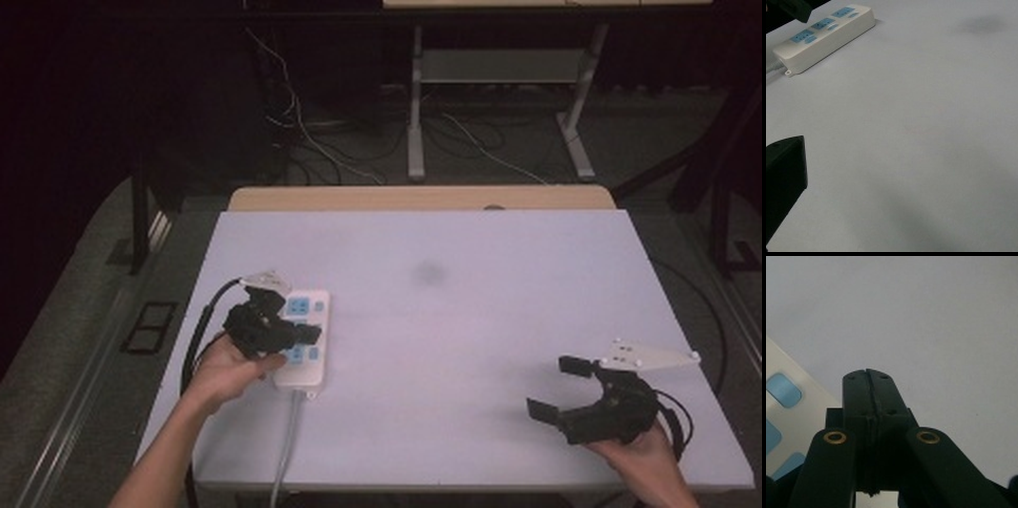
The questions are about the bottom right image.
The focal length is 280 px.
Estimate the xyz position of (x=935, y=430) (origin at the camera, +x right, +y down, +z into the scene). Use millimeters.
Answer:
(11, 13, 78)

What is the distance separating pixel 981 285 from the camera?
271mm

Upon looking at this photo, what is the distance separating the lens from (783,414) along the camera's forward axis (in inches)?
4.97

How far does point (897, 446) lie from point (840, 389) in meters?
0.102

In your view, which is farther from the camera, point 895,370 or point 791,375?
point 895,370

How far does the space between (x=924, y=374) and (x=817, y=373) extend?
7.8cm

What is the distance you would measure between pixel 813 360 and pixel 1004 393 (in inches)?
5.81

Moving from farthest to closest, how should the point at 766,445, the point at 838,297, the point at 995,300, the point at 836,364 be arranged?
1. the point at 995,300
2. the point at 838,297
3. the point at 836,364
4. the point at 766,445

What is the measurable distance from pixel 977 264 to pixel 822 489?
0.928ft

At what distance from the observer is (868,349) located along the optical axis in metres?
0.194

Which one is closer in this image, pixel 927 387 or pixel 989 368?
pixel 927 387

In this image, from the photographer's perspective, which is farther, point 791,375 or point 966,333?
point 966,333

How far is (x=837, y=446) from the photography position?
0.066 metres

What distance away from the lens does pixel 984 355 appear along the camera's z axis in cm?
23.6

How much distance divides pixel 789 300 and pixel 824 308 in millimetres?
26

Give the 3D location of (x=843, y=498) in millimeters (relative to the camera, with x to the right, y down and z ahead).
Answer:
(-9, 22, 52)

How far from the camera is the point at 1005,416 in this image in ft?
0.722

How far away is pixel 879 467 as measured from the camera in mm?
80

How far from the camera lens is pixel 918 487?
6.5cm

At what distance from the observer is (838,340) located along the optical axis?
0.614ft

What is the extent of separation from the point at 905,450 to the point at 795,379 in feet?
0.278

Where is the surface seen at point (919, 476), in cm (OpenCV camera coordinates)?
(0.6, 2.1, 6.4)

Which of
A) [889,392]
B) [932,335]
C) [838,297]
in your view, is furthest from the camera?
[932,335]
